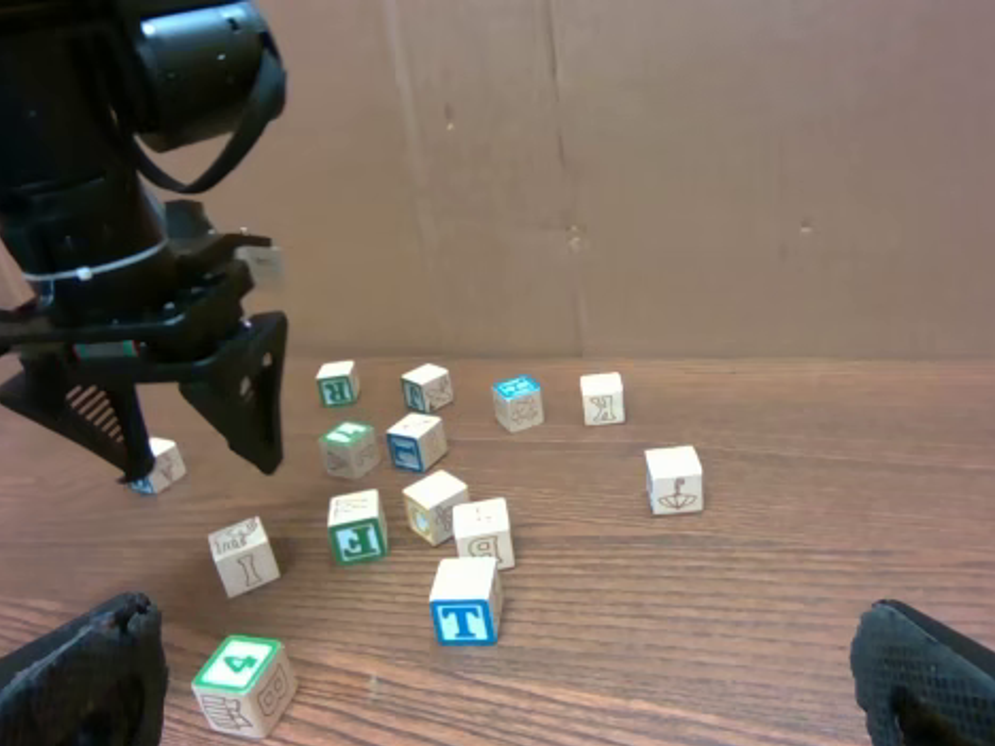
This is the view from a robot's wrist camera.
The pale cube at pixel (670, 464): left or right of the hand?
right

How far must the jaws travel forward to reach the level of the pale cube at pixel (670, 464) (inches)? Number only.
11.1

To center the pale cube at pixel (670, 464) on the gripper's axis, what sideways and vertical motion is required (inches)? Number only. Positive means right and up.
[3.3, -5.7]

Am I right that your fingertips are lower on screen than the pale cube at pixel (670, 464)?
yes

